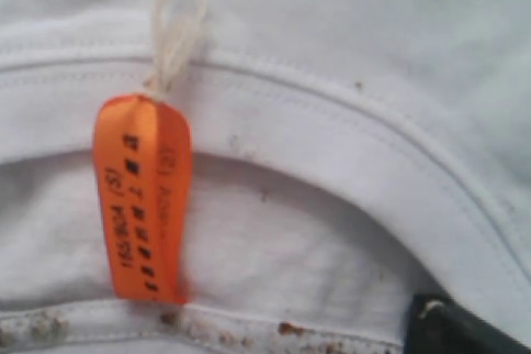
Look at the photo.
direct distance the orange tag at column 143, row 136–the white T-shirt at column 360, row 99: 4.5 centimetres.
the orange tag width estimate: 1.6 centimetres.
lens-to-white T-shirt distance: 10.5 centimetres.
